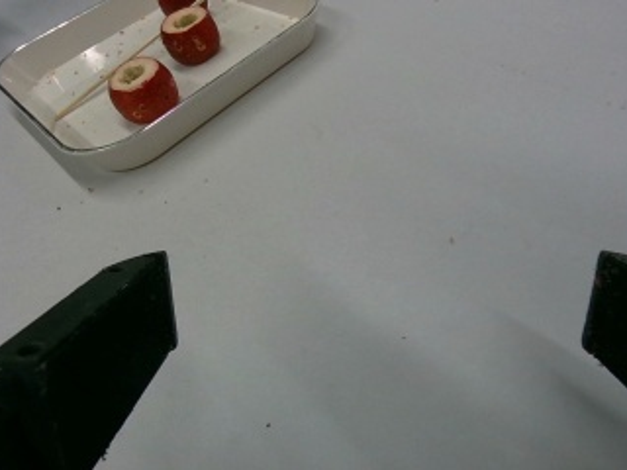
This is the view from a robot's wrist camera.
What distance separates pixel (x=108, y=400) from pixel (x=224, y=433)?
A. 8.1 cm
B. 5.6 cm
B. 5.6 cm
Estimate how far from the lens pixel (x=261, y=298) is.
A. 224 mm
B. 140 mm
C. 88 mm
B. 140 mm
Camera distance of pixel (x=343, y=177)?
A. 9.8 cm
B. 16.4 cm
B. 16.4 cm
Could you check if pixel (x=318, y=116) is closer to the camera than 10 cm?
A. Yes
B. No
B. No
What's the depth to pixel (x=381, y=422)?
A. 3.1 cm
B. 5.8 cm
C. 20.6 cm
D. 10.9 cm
D. 10.9 cm
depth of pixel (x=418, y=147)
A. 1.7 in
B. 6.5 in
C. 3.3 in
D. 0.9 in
B. 6.5 in
